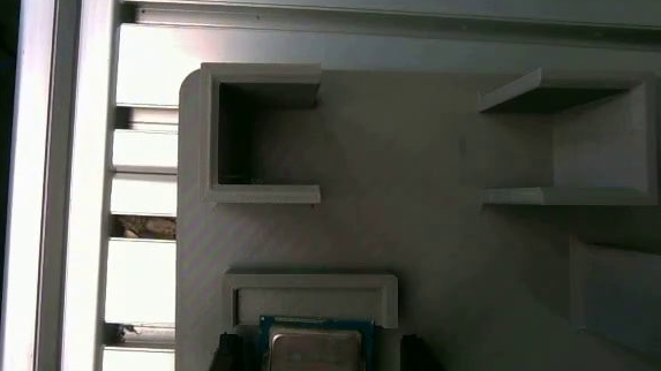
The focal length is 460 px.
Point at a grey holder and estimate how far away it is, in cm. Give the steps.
Location: (600, 113)
Edges: (567, 72), (567, 204)
Span in the image = 204 − 72 = 132 px
Actual span ≈ 3.7 cm
Depth = focal length × actual span ÷ span in the image = 460 × 3.7 ÷ 132 = 12.9 cm
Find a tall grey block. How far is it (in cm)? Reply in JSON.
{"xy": [239, 92], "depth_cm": 13.6}
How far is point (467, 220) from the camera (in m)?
0.16
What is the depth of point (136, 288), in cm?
16.7
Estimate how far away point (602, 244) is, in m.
0.16
